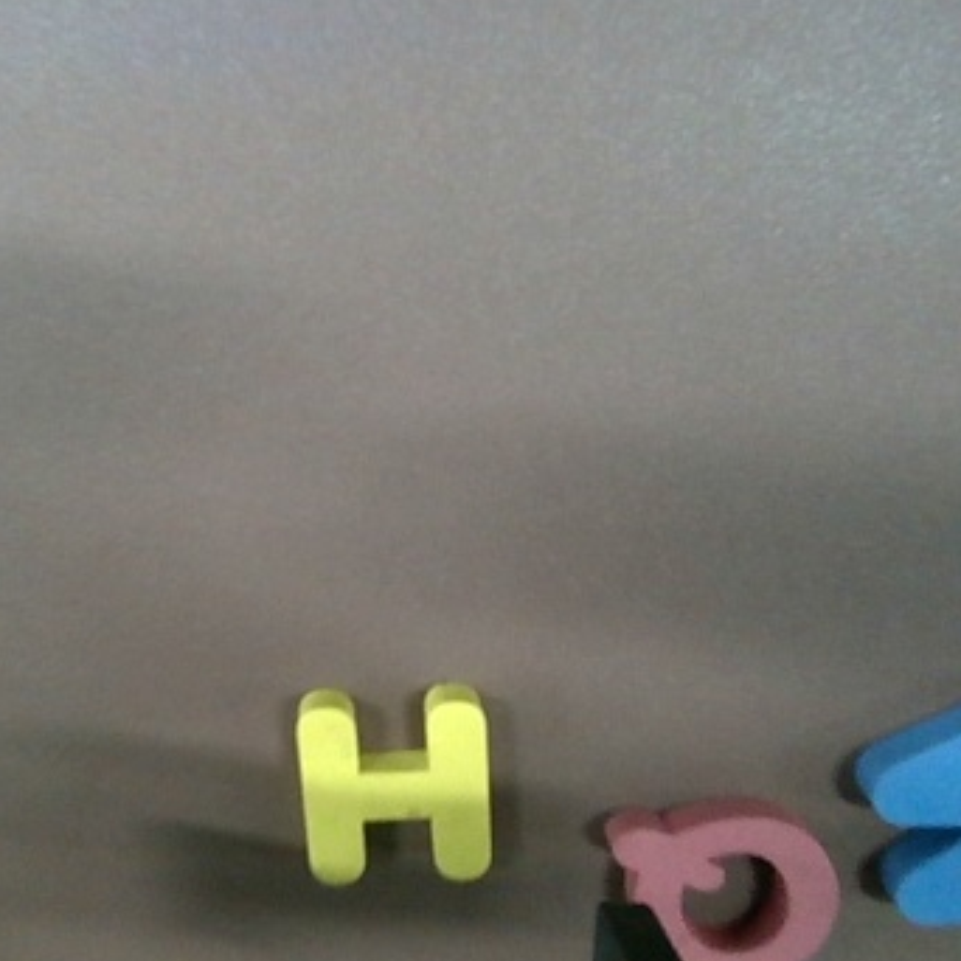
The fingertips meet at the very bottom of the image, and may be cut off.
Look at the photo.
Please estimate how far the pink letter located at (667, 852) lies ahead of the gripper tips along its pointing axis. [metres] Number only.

0.011

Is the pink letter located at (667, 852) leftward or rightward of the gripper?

right

